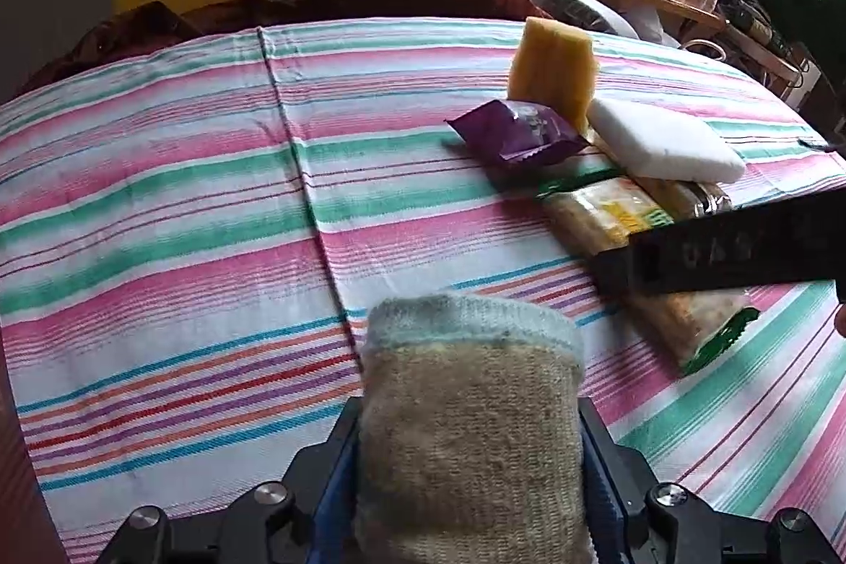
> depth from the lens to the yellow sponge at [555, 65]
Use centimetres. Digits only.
22.4
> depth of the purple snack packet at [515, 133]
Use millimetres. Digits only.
203
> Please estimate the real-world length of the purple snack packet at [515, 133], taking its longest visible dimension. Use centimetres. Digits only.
6.7
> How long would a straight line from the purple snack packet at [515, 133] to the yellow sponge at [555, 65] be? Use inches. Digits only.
2.5
